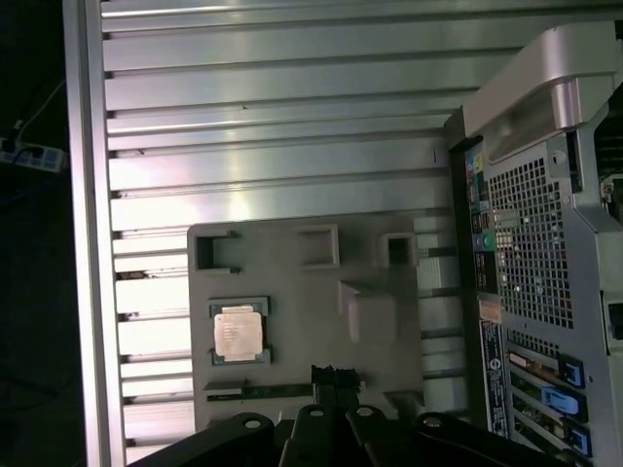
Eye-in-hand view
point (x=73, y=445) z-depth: 1.162 m
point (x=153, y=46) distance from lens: 0.379 m
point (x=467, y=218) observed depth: 0.360 m
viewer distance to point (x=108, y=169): 0.376 m
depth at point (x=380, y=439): 0.095 m
